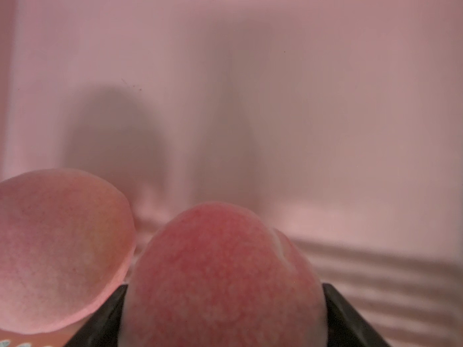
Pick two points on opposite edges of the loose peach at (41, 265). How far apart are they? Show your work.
True size ~ 6.8 cm
Edges: (4, 181), (68, 324)
Apparent size = sqrt((68 - 4)**2 + (324 - 181)**2) = 157 px
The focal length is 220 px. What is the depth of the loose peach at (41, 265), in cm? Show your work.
Distance from the camera = focal length * true size / apparent size = 220 * 6.8 / 157 = 9.5 cm
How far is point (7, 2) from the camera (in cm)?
15.7
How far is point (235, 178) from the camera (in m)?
0.145
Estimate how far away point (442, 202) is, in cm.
13.3
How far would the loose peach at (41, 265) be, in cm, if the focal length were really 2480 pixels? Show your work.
Distance from the camera = focal length * true size / apparent size = 2480 * 6.8 / 157 = 107.4 cm
